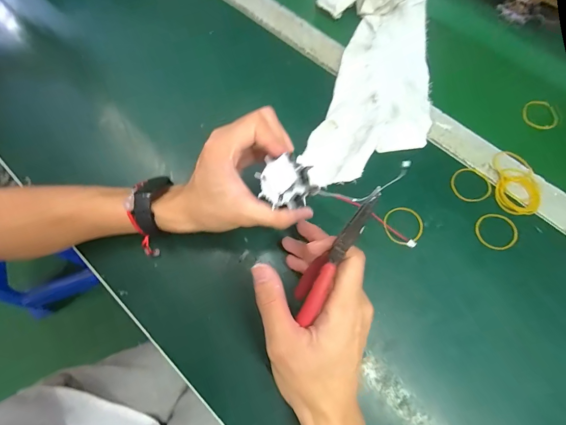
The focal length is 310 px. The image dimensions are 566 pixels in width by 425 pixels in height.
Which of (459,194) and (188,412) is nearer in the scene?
(459,194)

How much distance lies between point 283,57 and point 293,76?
0.106ft

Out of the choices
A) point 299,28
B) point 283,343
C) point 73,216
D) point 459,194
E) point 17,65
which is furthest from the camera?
point 17,65

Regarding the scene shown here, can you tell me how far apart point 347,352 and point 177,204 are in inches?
7.15

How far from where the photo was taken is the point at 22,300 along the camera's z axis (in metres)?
0.830

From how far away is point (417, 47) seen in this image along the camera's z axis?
38.8 cm

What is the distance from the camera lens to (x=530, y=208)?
31.9cm

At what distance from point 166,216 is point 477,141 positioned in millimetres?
343

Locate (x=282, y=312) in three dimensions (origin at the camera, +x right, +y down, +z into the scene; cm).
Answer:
(-0.1, 6.5, 20.3)

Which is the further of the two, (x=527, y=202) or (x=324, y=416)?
(x=527, y=202)

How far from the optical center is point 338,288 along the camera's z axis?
21.5cm

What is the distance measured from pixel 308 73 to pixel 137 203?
265mm

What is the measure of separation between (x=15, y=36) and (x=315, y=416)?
0.619 meters

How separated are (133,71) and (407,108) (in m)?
0.438

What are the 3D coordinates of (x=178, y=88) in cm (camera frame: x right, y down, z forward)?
(-18.6, -22.0, 53.9)

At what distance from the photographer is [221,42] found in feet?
1.534

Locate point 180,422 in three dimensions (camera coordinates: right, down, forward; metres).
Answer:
(-0.135, 0.275, 0.405)

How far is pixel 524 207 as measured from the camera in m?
0.319

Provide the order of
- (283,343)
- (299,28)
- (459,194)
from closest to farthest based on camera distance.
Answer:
(283,343)
(459,194)
(299,28)

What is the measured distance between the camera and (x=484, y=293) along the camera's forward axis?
443mm

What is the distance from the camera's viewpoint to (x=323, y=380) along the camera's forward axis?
0.668 feet

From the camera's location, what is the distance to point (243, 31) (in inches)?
17.20

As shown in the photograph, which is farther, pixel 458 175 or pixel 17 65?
pixel 17 65
